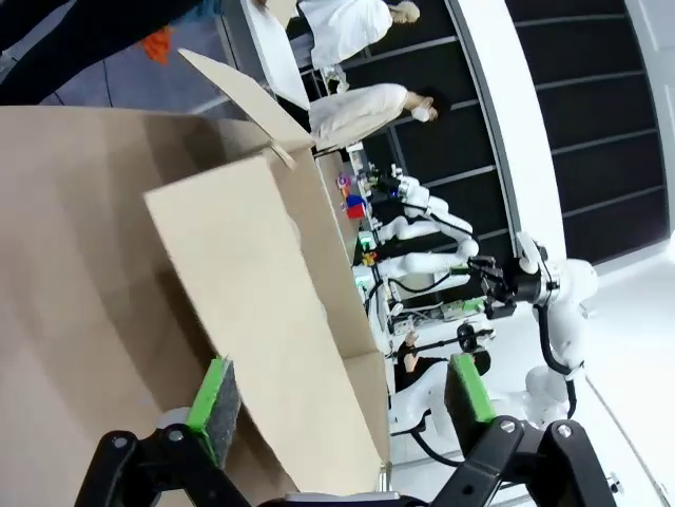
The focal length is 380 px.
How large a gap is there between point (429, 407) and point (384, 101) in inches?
70.49

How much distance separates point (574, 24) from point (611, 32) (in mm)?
629

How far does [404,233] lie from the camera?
2.888m

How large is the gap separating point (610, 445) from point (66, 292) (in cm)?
376.5

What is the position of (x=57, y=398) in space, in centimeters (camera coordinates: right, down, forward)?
(-14.2, 7.1, 14.8)

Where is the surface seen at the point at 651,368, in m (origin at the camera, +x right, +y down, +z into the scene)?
(3.296, 1.141, 2.918)

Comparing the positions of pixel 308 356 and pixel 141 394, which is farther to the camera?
pixel 308 356

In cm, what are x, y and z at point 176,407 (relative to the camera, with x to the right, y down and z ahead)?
(-11.5, 10.6, 24.3)

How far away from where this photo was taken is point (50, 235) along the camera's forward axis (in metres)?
0.175

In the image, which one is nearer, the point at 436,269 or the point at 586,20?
the point at 436,269

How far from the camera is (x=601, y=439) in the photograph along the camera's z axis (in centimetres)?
254.5

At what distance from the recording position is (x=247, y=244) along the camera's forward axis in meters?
0.250

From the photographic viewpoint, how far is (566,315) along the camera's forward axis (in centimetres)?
70.0

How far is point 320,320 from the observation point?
1.046 ft

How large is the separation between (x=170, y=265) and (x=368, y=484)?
0.919 ft

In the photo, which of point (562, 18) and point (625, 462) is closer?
point (625, 462)

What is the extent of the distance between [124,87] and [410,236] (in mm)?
2186

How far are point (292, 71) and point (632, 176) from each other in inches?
207.80

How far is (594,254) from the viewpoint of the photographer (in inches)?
185.26

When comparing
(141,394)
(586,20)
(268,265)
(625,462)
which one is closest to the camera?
(141,394)

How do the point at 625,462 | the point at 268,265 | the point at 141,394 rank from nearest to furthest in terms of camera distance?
the point at 141,394
the point at 268,265
the point at 625,462

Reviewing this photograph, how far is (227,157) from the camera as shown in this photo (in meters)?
0.471

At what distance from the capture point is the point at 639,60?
353.5cm
